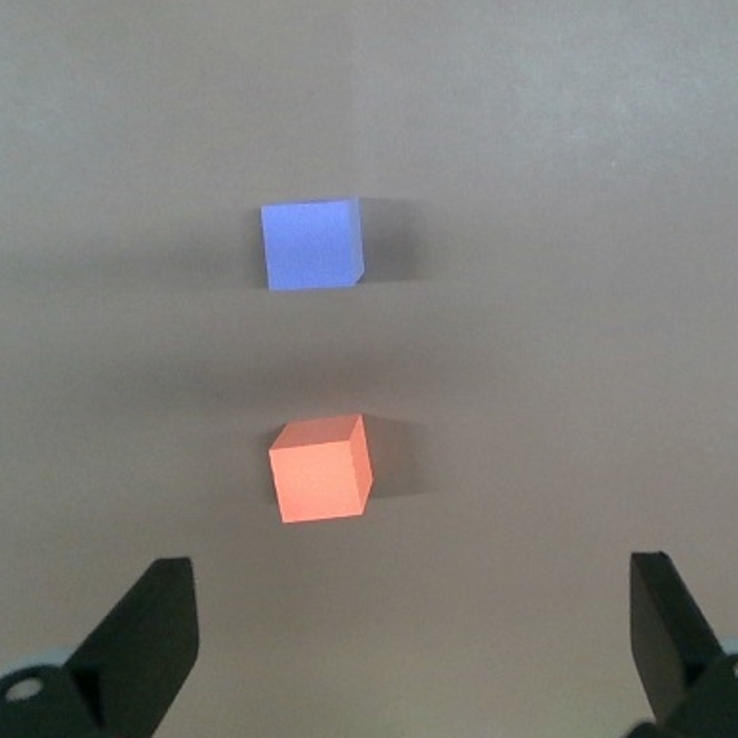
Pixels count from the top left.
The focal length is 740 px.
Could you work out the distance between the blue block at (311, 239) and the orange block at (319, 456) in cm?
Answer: ~16.3 cm
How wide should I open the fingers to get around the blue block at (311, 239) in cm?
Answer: ~6.6 cm
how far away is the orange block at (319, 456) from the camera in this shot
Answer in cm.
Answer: ~54.9 cm
